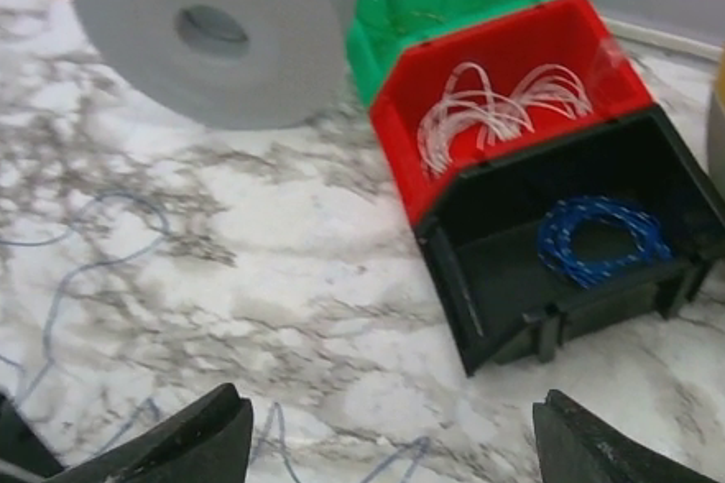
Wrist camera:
From the camera's view, which side of the blue coil, left or right, is farther from the gripper?
[1] right
[2] left
1
If you rotated this photo by 180 degrees, would the blue coil be the lower of the two, compared with the spool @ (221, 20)?
[1] yes
[2] no
2
Reading the photo row by row from the bottom, which of the spool or the blue coil would you reach first?
[1] the spool
[2] the blue coil
2
In a mirror-image copy of this picture, where would the spool be relative to the blue coil: left or right?
[1] right
[2] left
1
To move the spool toward the frame edge it is already nearest, should the wrist yaw left or right?
[1] left
[2] right
2
